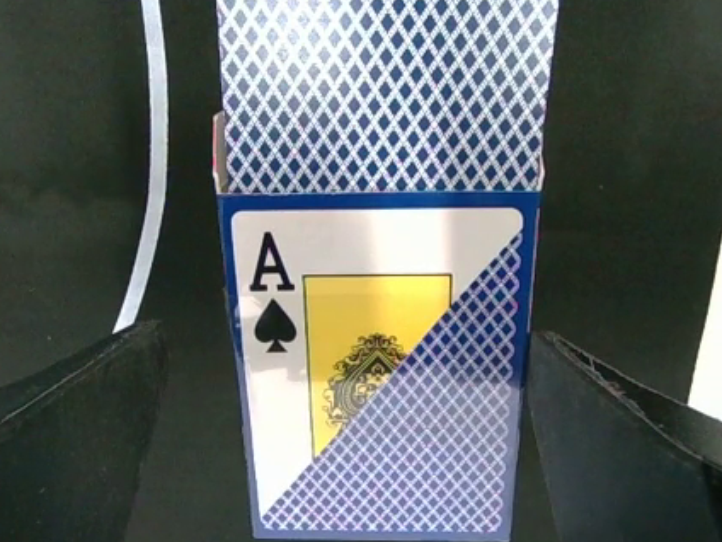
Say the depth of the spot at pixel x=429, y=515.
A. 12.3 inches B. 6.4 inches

B

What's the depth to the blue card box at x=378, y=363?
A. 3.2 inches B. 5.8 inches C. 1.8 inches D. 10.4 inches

B

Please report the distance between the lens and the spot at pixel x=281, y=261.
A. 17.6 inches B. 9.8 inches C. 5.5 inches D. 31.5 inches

C

